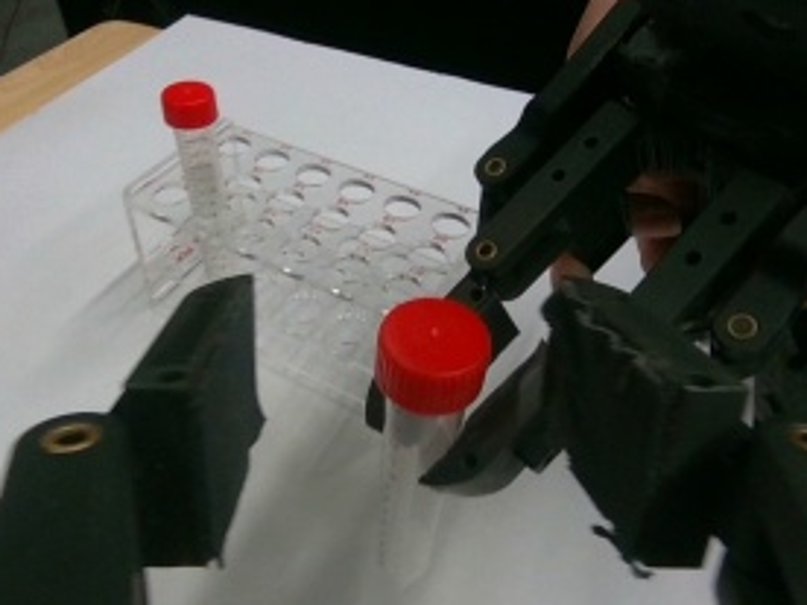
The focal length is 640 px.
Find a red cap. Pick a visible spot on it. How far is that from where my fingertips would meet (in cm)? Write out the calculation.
Where the fingertips would meet: at (399, 347), depth ≈ 11.4 cm
Red cap: at (434, 355), depth ≈ 11.5 cm
Ahead = object depth - fingertip depth = 11.5 - 11.4 = 0.1 cm
Right of the fingertips ≈ 0.6 cm
Down from the fingertips ≈ 0.2 cm
Distance = √(ahead² + right² + down²) = √(0.1² + 0.6² + 0.2²) = 0.6 cm
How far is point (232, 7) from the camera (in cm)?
120.3
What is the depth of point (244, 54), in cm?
54.6
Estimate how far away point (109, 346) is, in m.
0.32
